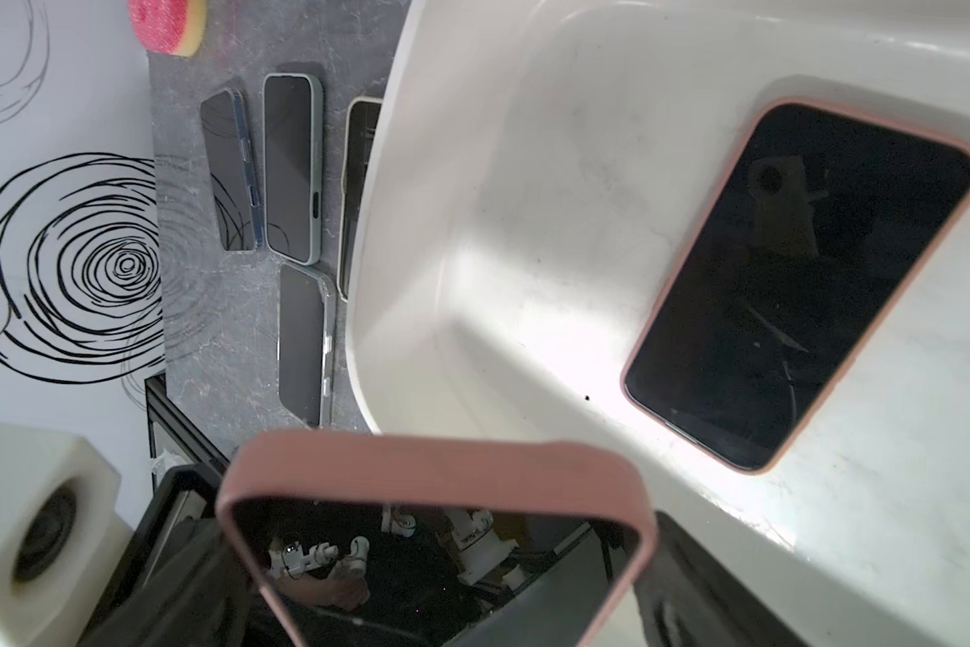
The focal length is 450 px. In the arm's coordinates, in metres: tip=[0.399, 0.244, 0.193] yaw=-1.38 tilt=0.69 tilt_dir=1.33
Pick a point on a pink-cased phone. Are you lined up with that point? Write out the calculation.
Pink-cased phone: pixel (573, 479)
Spot straight below the gripper: (648, 332)
Gap right in the image ≈ 0.028 m, ignoring height (the point only appears left of the landing spot because of the viewpoint)
Gap up in the image ≈ 0.025 m, ignoring height (the point only appears below the landing spot because of the viewpoint)
Image right, in the arm's axes = (cos(yaw), sin(yaw)) = (cos(-1.38), sin(-1.38)) = (0.190, -0.982)
Image up, in the arm's axes = (-sin(yaw), cos(yaw)) = (0.982, 0.190)
Move = gap right · image right + gap up · image up = 0.028 · (0.190, -0.982) + 0.025 · (0.982, 0.190) = (0.030, -0.023) m
Goal = tip + move = (0.399, 0.244) + (0.030, -0.023) = (0.429, 0.221) m
Distance to move = √(0.030² + (-0.023)²) = 0.038 m
Lined up (within 0.02 m)? 0.038 ≥ 0.02, so no
